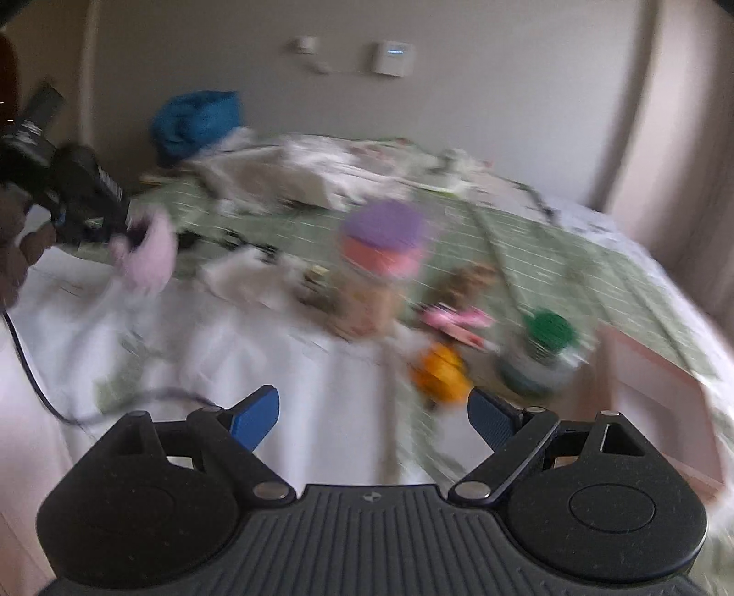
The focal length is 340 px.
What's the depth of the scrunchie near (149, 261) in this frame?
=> 28.6 centimetres
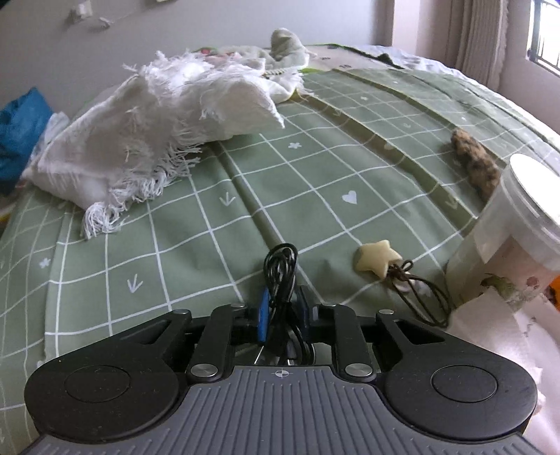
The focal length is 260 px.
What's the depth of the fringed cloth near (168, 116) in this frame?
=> 21.2 centimetres
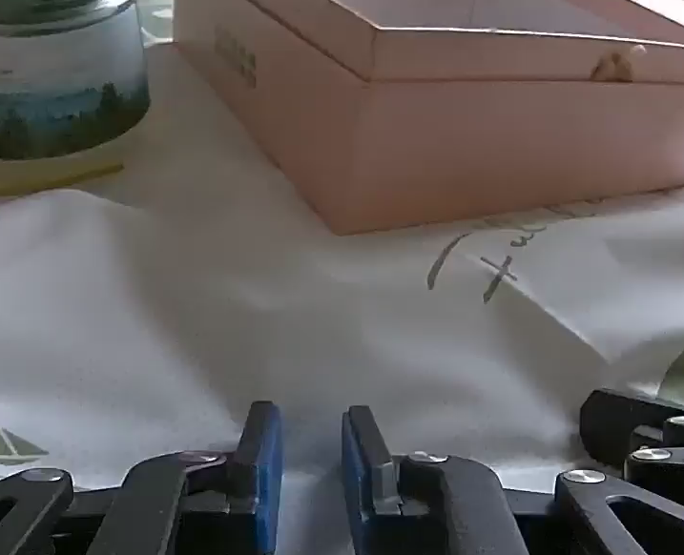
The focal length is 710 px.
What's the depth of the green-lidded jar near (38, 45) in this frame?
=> 21.1 centimetres
